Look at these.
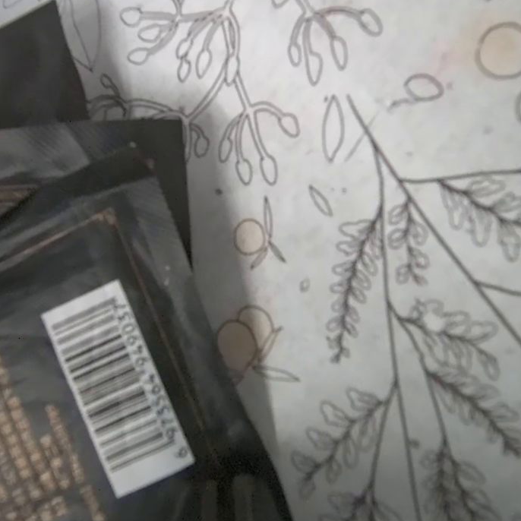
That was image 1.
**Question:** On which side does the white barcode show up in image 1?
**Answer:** Left

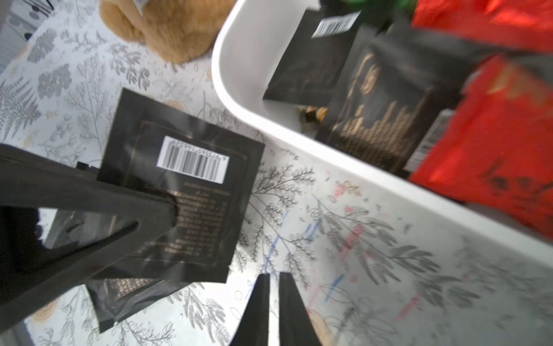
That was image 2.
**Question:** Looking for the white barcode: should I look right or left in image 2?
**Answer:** Left

